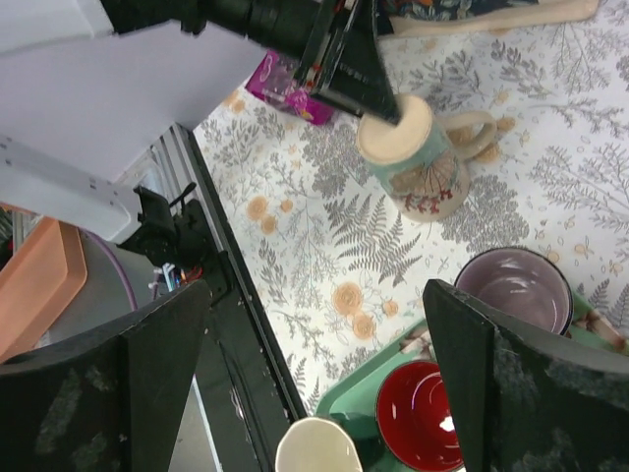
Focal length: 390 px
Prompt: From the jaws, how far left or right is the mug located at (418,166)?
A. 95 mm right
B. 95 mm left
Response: A. 95 mm right

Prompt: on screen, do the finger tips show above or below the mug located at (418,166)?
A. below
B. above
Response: A. below

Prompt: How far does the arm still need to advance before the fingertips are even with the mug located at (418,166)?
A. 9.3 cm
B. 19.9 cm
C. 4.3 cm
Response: B. 19.9 cm

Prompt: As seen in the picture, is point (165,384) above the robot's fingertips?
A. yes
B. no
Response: B. no

